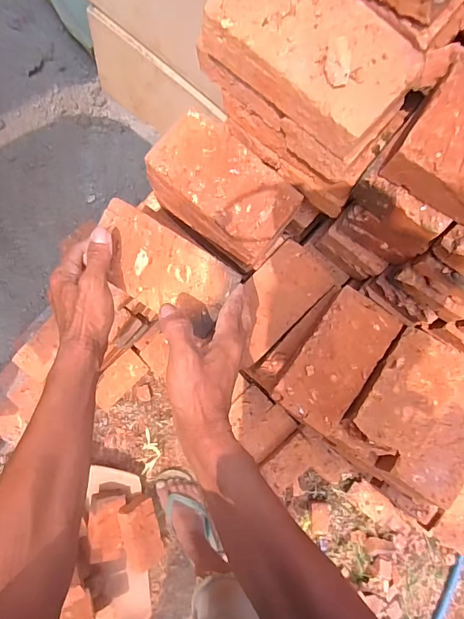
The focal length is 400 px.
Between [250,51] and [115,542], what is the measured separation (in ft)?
3.38

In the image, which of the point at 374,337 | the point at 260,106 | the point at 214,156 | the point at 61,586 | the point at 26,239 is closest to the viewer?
the point at 61,586

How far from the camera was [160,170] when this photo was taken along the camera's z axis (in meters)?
0.42

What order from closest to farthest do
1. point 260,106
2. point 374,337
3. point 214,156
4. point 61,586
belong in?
point 61,586 < point 260,106 < point 214,156 < point 374,337

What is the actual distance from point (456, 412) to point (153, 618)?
3.026 feet

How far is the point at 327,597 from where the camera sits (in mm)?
286

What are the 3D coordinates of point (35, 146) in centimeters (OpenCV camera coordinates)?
(-46.0, -37.8, 91.1)

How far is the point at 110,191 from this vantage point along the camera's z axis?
988mm

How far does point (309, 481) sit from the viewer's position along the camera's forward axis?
1.13 metres

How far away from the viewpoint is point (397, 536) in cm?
114.4

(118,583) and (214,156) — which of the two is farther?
(118,583)

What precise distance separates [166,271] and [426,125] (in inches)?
9.67

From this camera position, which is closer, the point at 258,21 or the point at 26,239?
the point at 258,21

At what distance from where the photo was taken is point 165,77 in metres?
0.83

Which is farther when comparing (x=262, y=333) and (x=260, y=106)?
(x=262, y=333)

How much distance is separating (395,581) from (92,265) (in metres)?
1.23

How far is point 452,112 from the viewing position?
30.3 cm

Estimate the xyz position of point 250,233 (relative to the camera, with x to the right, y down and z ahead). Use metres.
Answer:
(0.018, -0.077, 0.417)

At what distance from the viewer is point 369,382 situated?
17.82 inches

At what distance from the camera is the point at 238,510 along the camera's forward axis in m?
0.30

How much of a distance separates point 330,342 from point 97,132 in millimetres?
854

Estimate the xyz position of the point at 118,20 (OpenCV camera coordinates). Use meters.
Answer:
(-0.219, -0.549, 0.769)

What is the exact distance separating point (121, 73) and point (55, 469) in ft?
2.91
